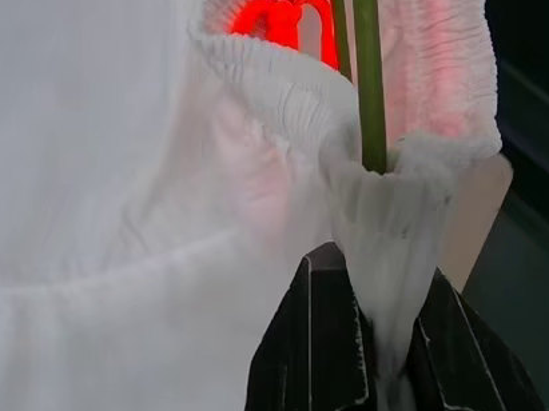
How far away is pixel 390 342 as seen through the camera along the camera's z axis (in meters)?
0.065

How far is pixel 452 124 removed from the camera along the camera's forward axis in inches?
4.04

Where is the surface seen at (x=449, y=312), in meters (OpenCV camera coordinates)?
(0.022, 0.014, 0.065)

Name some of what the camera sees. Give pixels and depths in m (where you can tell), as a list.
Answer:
- thin green wire hanger (365, 46)
- gathered waistband (438, 32): 0.109 m

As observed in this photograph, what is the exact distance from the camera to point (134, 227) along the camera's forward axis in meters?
0.307

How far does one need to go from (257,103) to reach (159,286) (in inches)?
7.83

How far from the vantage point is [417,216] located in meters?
0.064

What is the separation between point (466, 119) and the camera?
10.1 centimetres

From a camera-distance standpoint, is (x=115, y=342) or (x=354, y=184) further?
(x=115, y=342)

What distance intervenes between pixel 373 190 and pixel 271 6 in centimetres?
9.1

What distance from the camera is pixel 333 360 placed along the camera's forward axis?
0.060 m

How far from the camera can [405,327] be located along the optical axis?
6.5 cm

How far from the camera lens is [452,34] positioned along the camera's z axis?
10.8 centimetres

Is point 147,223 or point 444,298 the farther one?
point 147,223

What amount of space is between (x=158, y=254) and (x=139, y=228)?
0.065 feet

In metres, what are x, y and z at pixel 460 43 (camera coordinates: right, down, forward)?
(0.039, -0.034, 0.108)

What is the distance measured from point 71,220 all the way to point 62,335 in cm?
6.9
